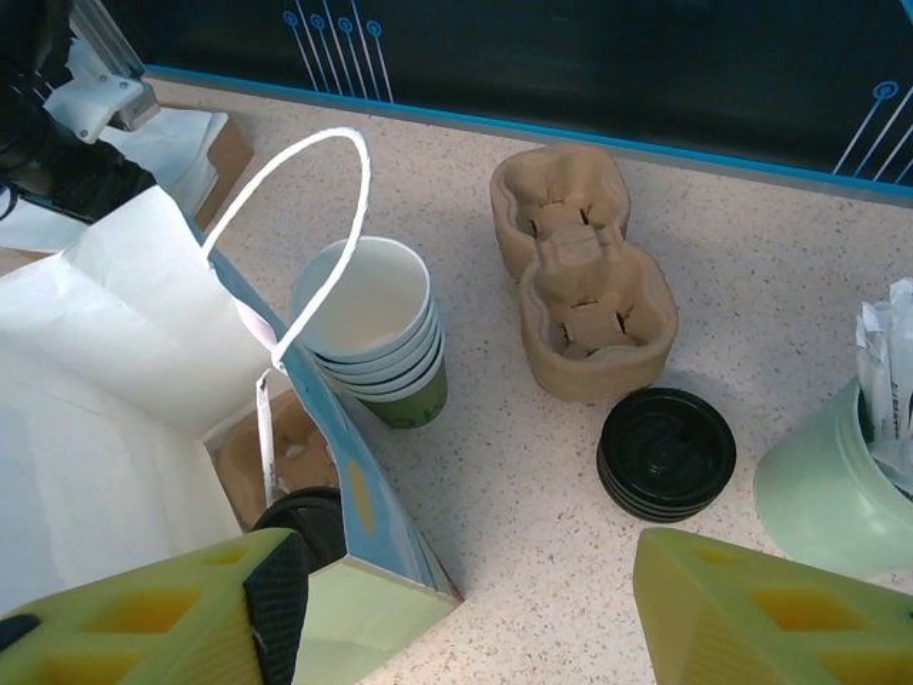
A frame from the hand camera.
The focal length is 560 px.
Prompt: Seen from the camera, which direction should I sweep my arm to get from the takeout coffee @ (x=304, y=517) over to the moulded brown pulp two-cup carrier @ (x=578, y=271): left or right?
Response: right

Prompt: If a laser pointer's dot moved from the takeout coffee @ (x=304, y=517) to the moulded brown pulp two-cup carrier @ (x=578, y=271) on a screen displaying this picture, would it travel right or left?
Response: right

